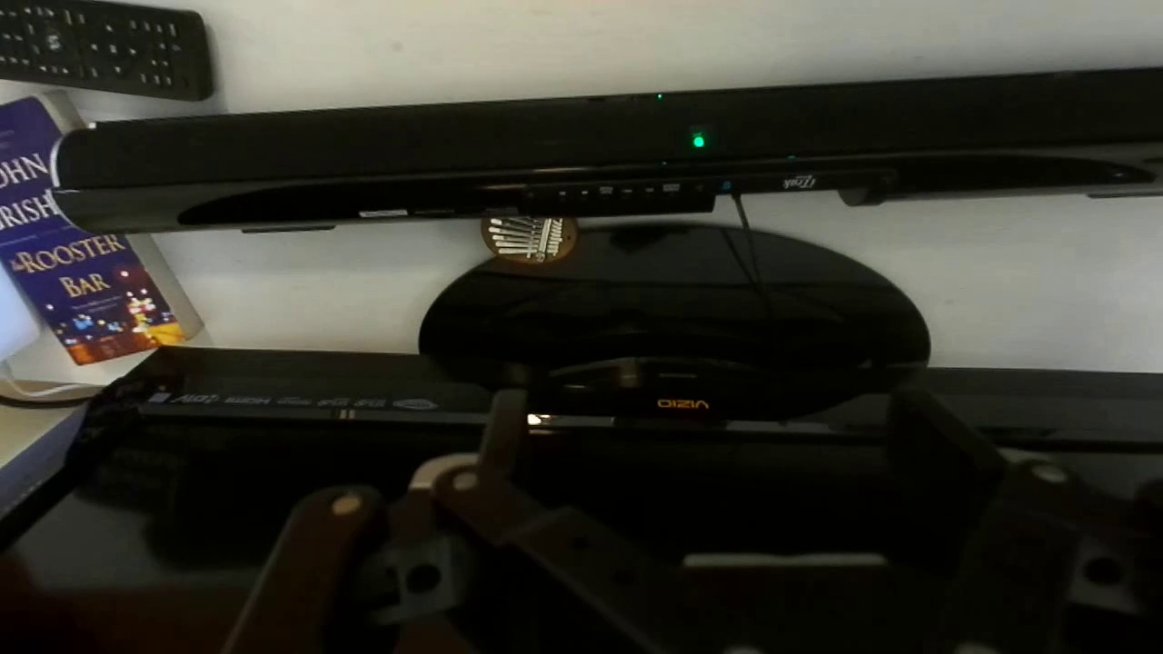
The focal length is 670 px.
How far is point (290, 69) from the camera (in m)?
0.45
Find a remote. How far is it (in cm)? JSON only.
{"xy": [109, 49], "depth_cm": 41.6}
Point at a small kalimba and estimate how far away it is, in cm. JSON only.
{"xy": [531, 239], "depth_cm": 46.5}
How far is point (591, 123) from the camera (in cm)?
40.9
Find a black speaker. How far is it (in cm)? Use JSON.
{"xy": [363, 158], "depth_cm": 40.9}
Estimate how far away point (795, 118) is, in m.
0.40
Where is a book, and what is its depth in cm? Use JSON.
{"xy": [91, 264], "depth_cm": 48.8}
